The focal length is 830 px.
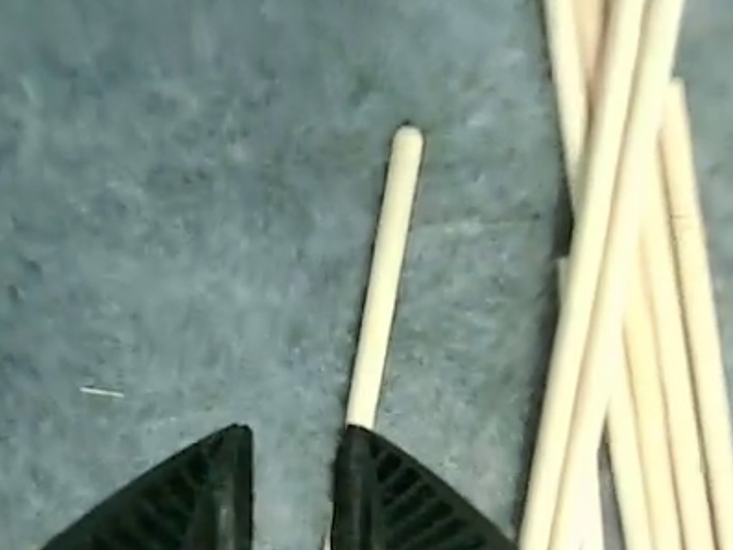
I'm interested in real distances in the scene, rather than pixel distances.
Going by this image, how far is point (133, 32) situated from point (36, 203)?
0.037 meters

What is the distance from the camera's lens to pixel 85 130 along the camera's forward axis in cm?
15.6

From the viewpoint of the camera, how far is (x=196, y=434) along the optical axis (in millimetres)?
163

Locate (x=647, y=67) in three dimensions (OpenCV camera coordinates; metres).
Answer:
(0.052, -0.039, 0.162)

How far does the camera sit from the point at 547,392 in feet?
0.547

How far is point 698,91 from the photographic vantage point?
165mm

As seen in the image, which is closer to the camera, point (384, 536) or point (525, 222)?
point (384, 536)

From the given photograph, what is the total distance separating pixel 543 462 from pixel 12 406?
10.6 cm

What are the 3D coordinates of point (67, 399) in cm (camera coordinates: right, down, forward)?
(-5.9, 2.5, 16.0)

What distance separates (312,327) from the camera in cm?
16.3

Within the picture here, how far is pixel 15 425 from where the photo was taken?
6.30 inches

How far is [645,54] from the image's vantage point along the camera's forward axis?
162mm

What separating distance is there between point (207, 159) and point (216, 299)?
0.027m

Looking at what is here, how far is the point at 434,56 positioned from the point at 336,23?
0.77 inches

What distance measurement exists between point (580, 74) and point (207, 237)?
3.01 inches

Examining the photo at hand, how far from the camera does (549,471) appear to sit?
0.549ft

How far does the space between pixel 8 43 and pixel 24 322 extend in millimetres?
53

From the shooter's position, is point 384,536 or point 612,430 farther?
point 612,430

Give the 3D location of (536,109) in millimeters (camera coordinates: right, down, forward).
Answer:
(32, -31, 163)

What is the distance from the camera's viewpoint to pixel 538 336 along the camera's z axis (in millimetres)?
167

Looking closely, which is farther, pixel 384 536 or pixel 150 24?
pixel 150 24
